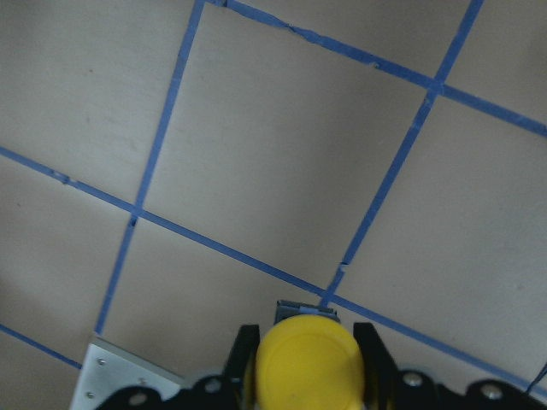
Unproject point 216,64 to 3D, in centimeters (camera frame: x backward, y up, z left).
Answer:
(-39.4, 14.1, 5.8)

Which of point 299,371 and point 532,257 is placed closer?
point 299,371

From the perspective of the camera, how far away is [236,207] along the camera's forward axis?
43.4 cm

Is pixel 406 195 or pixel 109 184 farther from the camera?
pixel 109 184

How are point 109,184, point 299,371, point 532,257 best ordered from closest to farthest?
1. point 299,371
2. point 532,257
3. point 109,184

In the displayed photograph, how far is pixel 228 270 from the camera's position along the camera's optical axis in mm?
457

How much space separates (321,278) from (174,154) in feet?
0.689

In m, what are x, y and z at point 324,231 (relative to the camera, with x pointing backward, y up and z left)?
(-0.424, -0.027, -0.053)

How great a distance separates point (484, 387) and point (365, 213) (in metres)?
0.309

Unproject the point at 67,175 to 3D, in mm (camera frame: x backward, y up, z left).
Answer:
(-459, 36, 241)

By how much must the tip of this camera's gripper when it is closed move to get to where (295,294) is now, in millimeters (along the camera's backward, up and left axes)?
(-289, -42, -11)

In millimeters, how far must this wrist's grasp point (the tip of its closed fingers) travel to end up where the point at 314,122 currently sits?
273

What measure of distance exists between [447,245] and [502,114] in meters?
0.135

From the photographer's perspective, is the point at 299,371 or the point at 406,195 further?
the point at 406,195

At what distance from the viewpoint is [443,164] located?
0.382 metres

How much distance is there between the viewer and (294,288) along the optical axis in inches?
17.64

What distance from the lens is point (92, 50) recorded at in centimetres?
41.3

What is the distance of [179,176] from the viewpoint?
43.5 cm

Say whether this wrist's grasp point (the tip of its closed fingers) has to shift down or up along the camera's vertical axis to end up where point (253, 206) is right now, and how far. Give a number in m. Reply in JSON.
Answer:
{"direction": "up", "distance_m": 0.058}

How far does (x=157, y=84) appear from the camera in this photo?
1.346 ft

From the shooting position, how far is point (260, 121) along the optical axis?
403mm

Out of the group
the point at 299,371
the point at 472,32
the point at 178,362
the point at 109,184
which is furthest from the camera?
the point at 178,362

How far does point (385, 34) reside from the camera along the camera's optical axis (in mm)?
359

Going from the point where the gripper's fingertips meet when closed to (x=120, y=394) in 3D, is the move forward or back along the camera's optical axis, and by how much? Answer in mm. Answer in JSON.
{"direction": "back", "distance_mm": 53}

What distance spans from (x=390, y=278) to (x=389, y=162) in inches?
4.97

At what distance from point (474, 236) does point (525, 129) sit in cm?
11.0

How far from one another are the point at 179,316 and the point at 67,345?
6.93 inches
